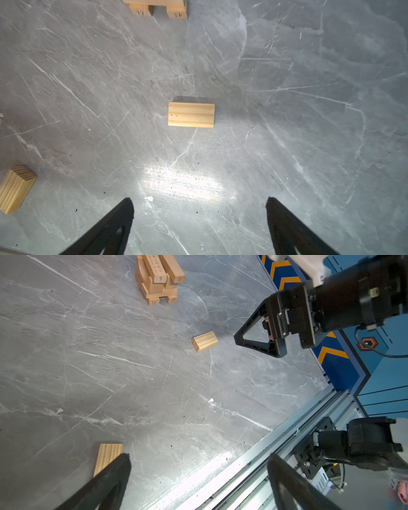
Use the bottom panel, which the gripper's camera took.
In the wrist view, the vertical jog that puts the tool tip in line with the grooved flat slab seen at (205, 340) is 14 mm up.
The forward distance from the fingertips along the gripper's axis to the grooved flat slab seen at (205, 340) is 273 mm.
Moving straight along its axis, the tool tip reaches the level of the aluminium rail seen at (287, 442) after 189 mm.
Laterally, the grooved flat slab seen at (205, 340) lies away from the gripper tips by 18 mm to the right.
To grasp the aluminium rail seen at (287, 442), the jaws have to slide right.
